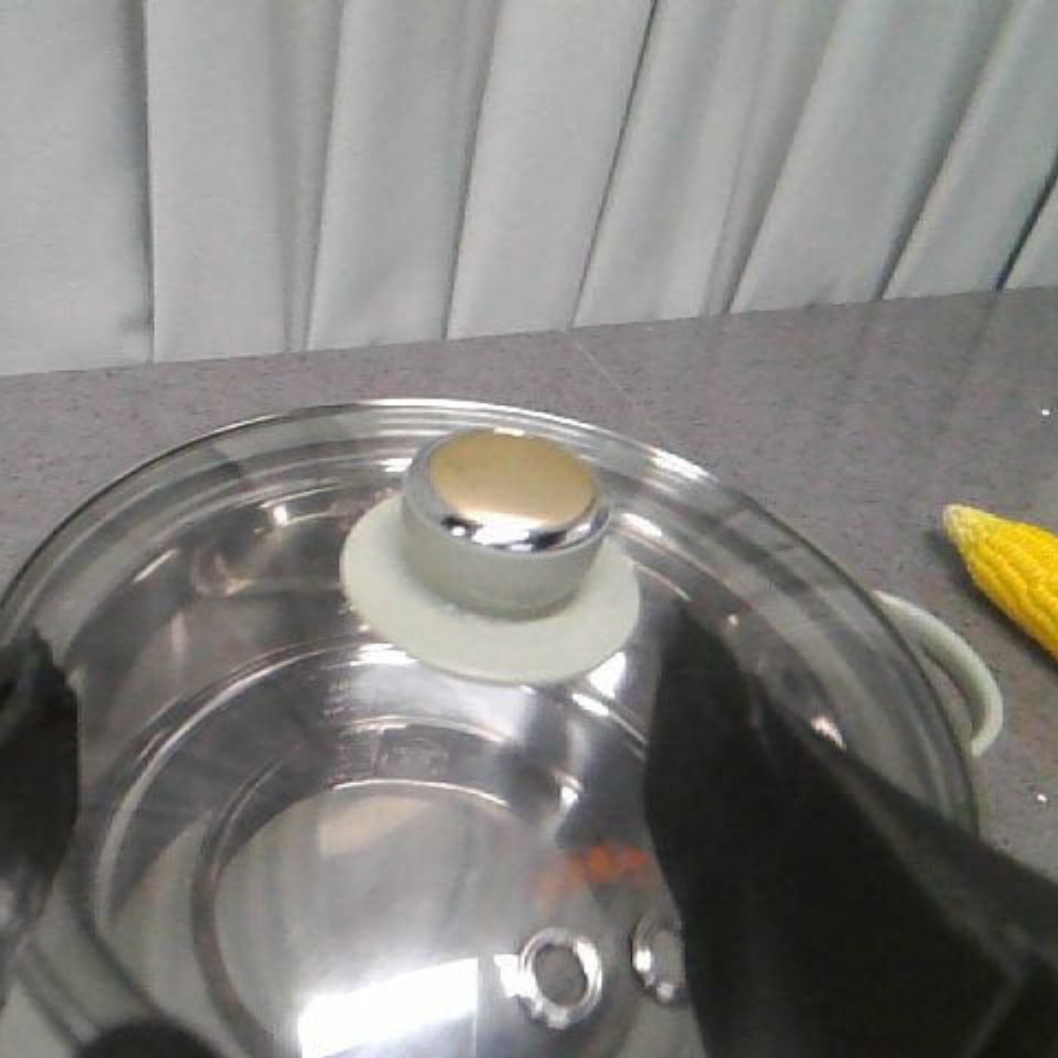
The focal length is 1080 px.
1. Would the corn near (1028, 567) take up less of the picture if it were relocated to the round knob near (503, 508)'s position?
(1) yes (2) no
2
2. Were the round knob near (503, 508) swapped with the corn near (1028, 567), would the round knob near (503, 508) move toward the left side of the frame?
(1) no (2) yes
1
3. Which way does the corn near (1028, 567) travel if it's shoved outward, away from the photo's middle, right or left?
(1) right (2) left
1
